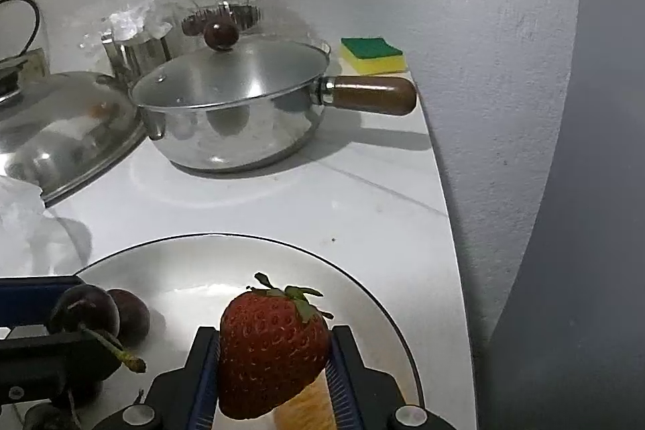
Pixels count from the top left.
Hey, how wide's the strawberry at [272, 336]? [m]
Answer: 0.030 meters
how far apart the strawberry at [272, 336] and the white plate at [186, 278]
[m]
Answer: 0.112 meters
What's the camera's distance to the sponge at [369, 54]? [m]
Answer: 0.463 meters
